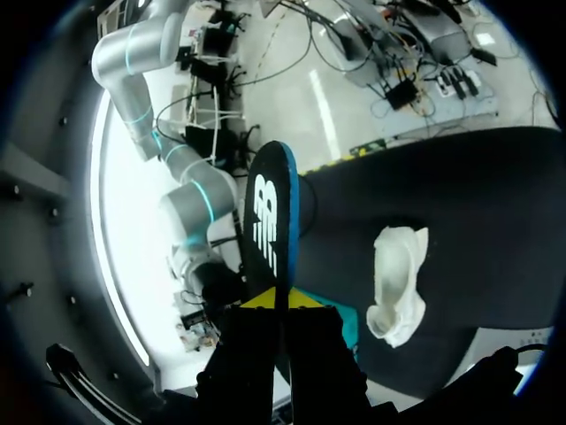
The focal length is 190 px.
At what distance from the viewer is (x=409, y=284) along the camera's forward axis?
24.8cm

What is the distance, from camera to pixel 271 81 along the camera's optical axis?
5.907 feet

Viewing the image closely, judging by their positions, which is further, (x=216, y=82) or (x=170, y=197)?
(x=216, y=82)

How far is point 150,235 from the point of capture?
236.5 centimetres

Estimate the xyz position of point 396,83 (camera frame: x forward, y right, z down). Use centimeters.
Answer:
(68.9, 62.5, -73.6)

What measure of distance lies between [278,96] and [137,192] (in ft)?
8.149

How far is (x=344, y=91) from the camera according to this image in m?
1.099

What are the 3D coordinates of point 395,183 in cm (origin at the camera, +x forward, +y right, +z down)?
(32.4, 22.7, -6.7)

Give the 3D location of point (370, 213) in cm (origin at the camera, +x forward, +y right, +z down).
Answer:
(39.1, 19.6, -0.8)

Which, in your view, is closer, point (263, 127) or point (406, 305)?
point (406, 305)

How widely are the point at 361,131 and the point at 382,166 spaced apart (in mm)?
935

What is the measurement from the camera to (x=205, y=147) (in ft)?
6.076

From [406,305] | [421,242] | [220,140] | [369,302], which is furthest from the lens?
[220,140]

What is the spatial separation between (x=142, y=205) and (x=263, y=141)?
2.106m

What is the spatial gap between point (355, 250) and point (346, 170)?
0.651ft

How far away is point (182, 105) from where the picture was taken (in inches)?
101.86

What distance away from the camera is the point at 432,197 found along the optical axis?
26.3 cm

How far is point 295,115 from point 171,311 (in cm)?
333.4

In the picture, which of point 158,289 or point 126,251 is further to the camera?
point 158,289

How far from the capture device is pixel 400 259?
26.5 centimetres

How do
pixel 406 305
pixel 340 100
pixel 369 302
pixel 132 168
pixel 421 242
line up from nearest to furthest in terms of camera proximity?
1. pixel 406 305
2. pixel 421 242
3. pixel 369 302
4. pixel 340 100
5. pixel 132 168

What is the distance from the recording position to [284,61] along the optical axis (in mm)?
1543

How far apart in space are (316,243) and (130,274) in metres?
3.060
